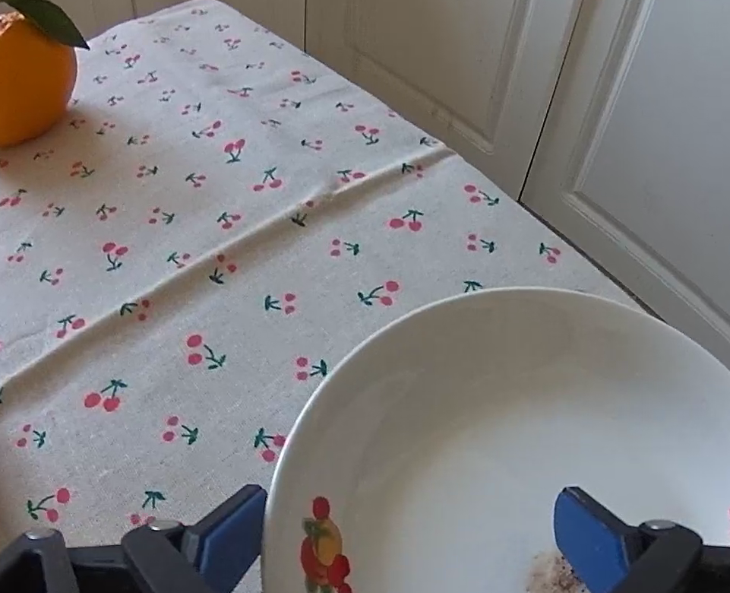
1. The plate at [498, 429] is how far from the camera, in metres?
0.176 metres.
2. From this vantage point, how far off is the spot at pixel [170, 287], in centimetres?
22.8 centimetres.
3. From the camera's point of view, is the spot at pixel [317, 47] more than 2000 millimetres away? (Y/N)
N.
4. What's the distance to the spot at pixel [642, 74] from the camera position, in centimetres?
63.2 centimetres.
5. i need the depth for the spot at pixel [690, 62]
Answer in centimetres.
56.7 centimetres.
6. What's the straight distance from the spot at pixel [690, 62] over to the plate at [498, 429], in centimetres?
62.0 centimetres.
